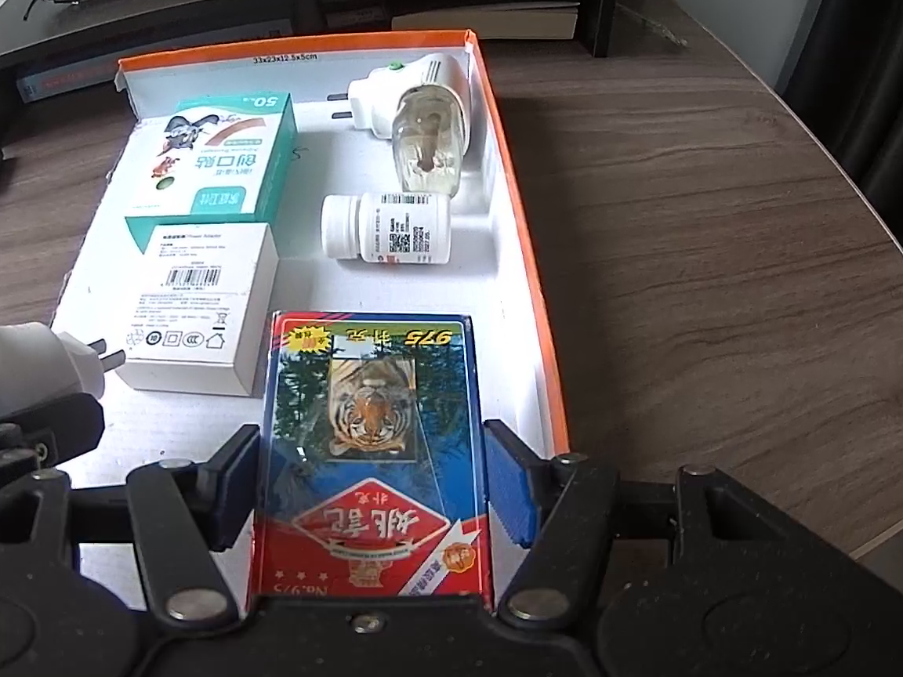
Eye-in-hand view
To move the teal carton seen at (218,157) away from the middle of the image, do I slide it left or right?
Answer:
left
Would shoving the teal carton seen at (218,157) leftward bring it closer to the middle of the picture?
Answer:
no
